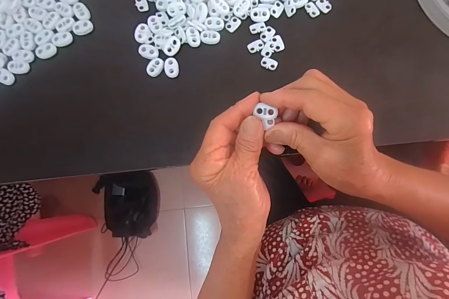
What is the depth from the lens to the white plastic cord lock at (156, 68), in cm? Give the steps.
Edge pixels: (155, 58), (155, 77)
Real span across the view: about 2.1 cm
Apparent span = 77 - 58 = 19 px
Focal length: about 260 px
Depth = focal length * real span / apparent span = 260 * 2.1 / 19 = 28.7 cm
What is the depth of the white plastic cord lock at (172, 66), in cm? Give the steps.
Edge pixels: (171, 57), (171, 78)
Real span across the view: about 2.4 cm
Apparent span = 78 - 57 = 21 px
Depth = focal length * real span / apparent span = 260 * 2.4 / 21 = 29.7 cm
